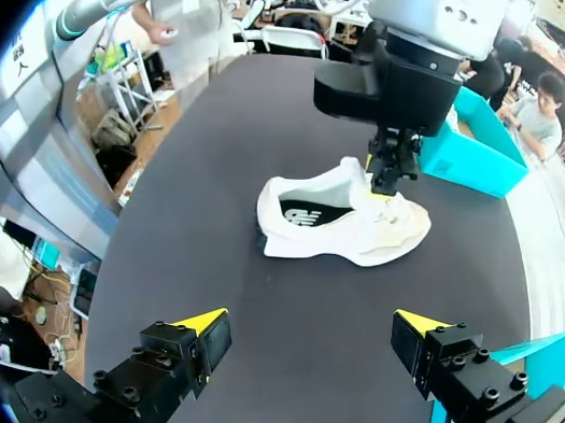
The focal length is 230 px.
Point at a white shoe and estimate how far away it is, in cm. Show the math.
Location: (329, 213)
Edges: (339, 254), (349, 157)
Size in the image = √((349 - 339)² + (254 - 157)²) = 98 px
Physical size ≈ 13.9 cm
Depth = focal length · physical size / size in the image = 230 · 13.9 / 98 = 32.6 cm
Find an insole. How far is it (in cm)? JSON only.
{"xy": [300, 213], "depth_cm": 34.4}
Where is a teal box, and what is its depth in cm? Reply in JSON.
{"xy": [486, 163], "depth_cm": 39.6}
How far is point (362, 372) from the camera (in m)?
0.285
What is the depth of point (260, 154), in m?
0.449
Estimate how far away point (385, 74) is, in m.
0.128
